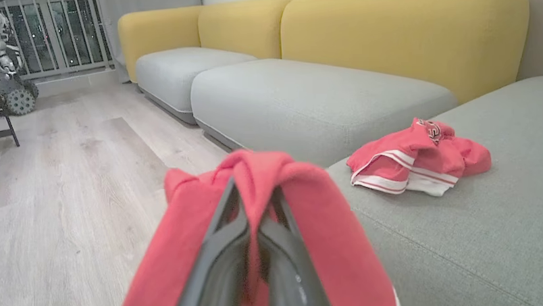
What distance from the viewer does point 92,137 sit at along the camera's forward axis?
1.981 m

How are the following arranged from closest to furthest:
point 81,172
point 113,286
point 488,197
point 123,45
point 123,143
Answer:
point 488,197 → point 113,286 → point 81,172 → point 123,143 → point 123,45

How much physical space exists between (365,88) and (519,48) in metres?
0.569

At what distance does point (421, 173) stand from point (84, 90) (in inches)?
138.87

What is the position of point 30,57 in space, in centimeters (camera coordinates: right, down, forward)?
(-248.2, -98.2, 323.4)

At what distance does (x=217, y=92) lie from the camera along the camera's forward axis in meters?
1.508

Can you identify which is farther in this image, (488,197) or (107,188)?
(107,188)

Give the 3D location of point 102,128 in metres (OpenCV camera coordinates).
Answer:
(-1.117, -0.167, 2.135)

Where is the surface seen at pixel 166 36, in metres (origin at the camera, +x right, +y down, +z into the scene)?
(-0.910, -1.007, 2.778)

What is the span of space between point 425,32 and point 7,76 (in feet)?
9.955

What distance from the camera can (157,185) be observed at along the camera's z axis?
1.389 meters

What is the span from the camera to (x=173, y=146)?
1760 millimetres

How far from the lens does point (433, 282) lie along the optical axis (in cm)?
45.4

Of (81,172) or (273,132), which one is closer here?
(273,132)

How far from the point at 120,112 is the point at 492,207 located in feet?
8.040

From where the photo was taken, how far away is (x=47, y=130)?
7.138 feet

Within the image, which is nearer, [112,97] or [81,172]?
[81,172]

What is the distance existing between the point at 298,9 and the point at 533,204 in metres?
1.625

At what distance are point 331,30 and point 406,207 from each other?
130.6cm

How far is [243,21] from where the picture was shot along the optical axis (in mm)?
2246

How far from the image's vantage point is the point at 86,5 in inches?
132.13

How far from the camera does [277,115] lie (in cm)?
114.8

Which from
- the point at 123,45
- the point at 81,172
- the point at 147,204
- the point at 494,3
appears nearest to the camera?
the point at 494,3
